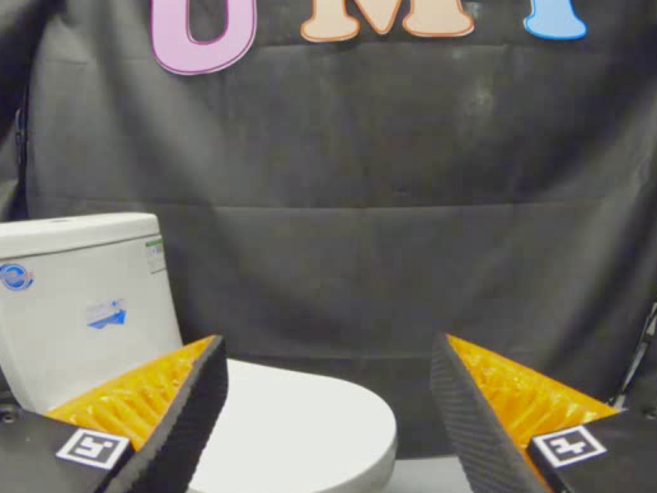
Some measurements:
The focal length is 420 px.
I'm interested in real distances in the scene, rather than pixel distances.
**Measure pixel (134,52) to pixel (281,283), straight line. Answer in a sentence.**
In the real scene, pixel (134,52) and pixel (281,283) are separated by 66.0 cm, point to point.

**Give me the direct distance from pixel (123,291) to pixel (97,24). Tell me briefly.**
The 3D distance between pixel (123,291) and pixel (97,24) comes to 72.5 cm.

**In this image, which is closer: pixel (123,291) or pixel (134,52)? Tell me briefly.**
Depth-wise, of pixel (123,291) and pixel (134,52), the nearer is pixel (123,291).

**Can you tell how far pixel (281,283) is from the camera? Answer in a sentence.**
The distance from the camera to pixel (281,283) comes out to 82.0 cm.

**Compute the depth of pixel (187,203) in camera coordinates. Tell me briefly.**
The distance between the lens and pixel (187,203) is 81.0 cm.

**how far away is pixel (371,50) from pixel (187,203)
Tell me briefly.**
The distance separating pixel (187,203) and pixel (371,50) is roughly 50.1 cm.

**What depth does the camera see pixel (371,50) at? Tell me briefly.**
The range from the camera to pixel (371,50) is 67.7 cm.

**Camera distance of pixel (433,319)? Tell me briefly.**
Measured from the camera, pixel (433,319) is 80.5 cm away.

